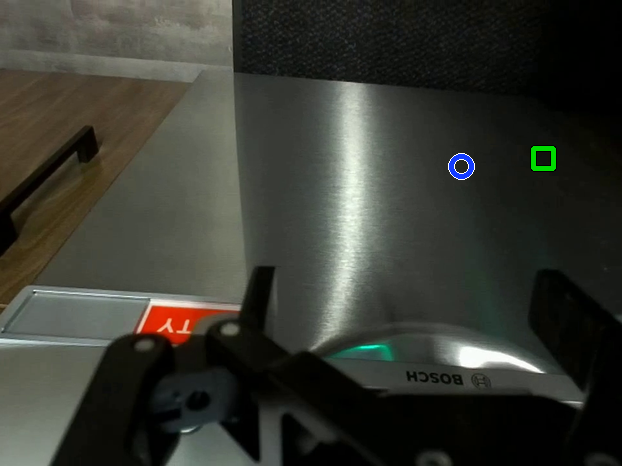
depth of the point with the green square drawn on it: 63.6 cm
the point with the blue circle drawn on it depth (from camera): 58.8 cm
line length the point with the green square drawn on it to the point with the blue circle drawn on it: 13.5 cm
